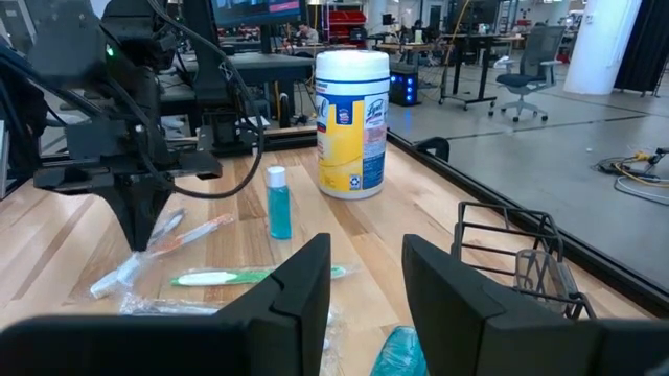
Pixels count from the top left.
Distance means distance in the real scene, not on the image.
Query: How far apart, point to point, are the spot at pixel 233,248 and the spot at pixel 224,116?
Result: My estimate is 0.370 m.
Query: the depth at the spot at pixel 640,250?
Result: I'd estimate 1.846 m.
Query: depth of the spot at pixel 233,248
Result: I'd estimate 0.422 m.
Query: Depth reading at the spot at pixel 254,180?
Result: Approximately 0.611 m.
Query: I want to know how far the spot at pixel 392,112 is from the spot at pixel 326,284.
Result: Straight line: 4.823 m.
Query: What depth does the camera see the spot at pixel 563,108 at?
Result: The depth is 4.732 m.
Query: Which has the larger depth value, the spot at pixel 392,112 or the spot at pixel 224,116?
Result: The spot at pixel 392,112 is further.
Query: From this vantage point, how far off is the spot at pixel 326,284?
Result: The camera is 0.092 m from the spot at pixel 326,284.
